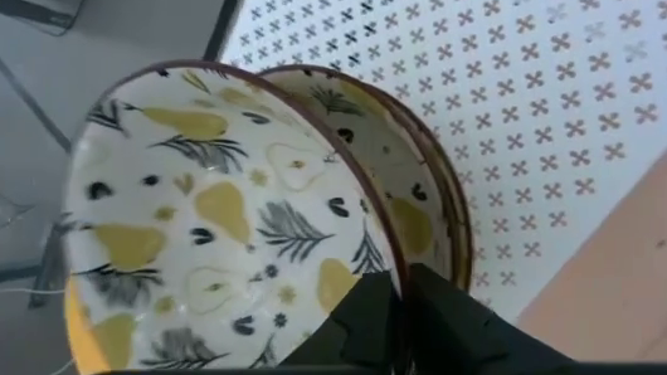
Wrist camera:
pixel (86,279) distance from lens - 14.6 cm
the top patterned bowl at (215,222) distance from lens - 15.2 cm
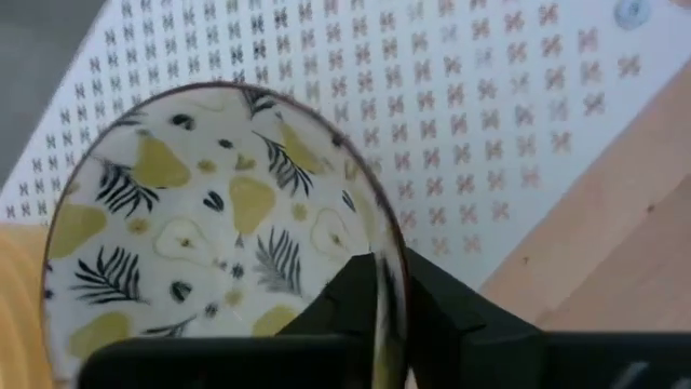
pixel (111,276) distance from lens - 13.5 cm
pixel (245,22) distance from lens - 15.7 cm
